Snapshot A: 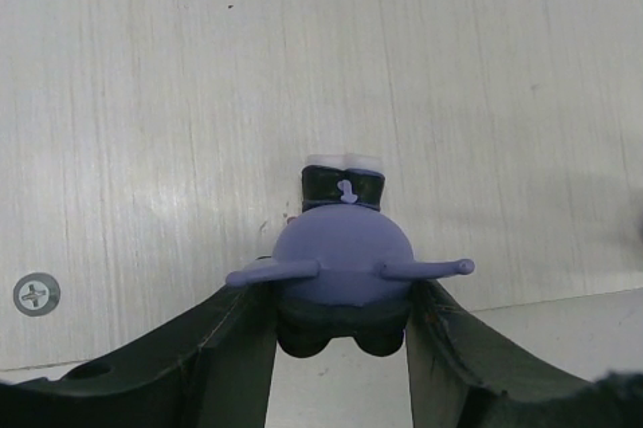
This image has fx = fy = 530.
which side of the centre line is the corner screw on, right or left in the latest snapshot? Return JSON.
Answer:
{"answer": "left"}
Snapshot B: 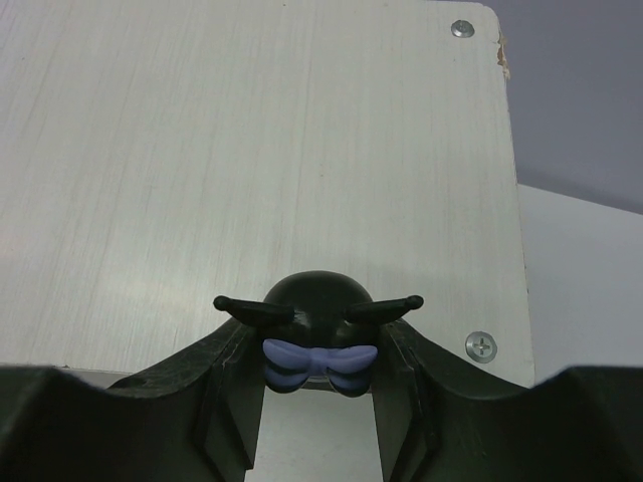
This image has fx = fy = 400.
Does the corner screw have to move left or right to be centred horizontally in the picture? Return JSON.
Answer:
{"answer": "left"}
